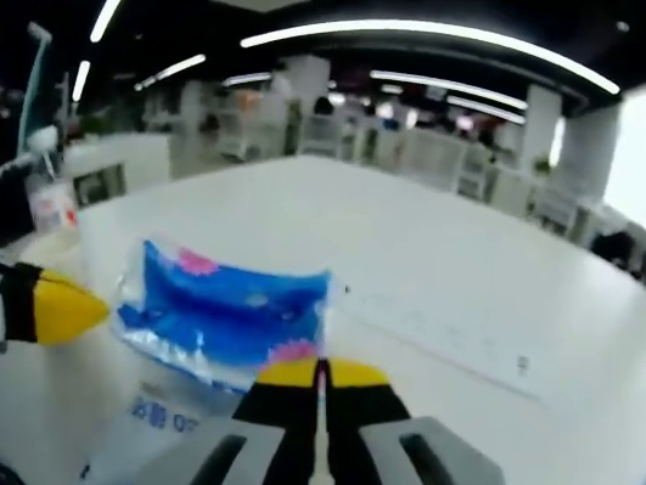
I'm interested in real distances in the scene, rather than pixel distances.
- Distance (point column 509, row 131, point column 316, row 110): 3969 mm
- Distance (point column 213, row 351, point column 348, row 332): 116 mm
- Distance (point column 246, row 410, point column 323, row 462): 104 mm
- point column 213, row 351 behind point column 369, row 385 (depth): 52 mm
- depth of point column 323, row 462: 116 mm
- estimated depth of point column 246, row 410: 62 mm
